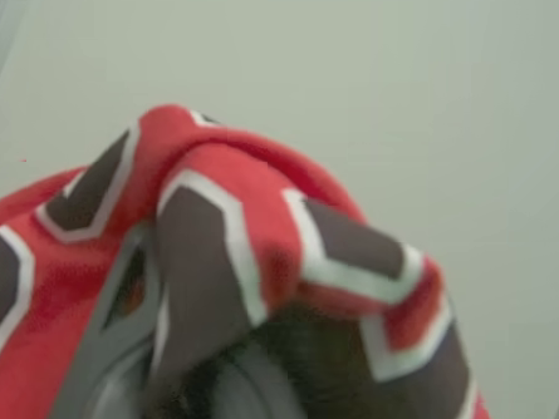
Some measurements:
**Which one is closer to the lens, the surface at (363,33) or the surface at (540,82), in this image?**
surface at (363,33)

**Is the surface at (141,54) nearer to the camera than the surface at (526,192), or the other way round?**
surface at (141,54)

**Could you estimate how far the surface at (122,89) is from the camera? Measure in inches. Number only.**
21.6

